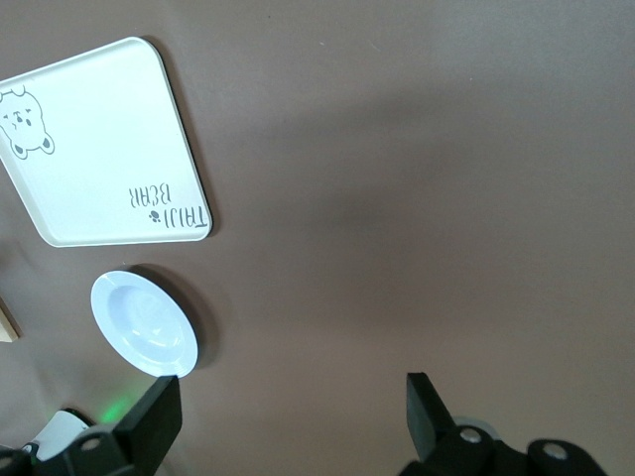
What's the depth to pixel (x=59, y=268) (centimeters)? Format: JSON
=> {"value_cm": 72.4}
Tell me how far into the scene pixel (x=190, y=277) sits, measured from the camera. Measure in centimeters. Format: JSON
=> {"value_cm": 60.2}
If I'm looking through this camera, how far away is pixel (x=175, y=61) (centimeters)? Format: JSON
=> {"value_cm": 45.7}
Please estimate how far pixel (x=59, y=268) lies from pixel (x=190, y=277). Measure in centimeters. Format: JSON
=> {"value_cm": 31.7}
